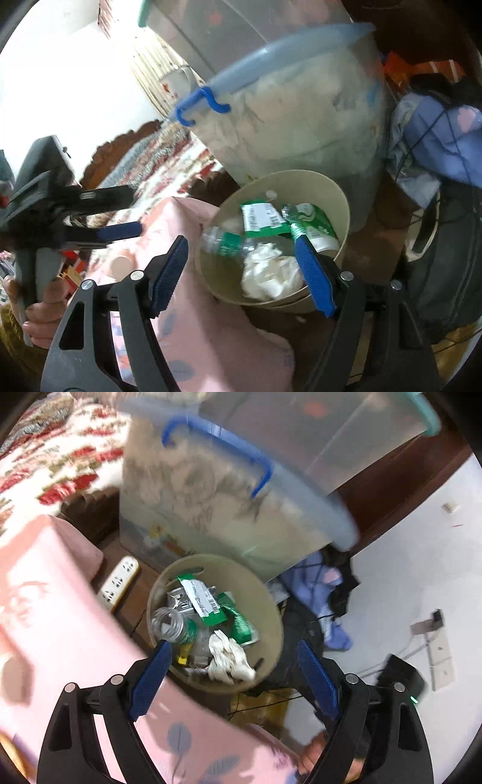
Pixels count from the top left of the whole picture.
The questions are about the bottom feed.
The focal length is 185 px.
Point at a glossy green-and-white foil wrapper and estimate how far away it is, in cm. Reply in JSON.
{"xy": [205, 600], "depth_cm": 28.3}
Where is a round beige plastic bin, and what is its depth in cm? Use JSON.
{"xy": [271, 615], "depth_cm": 32.6}
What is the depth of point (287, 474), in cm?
17.6
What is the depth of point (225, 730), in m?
0.169
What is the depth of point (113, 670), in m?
0.145
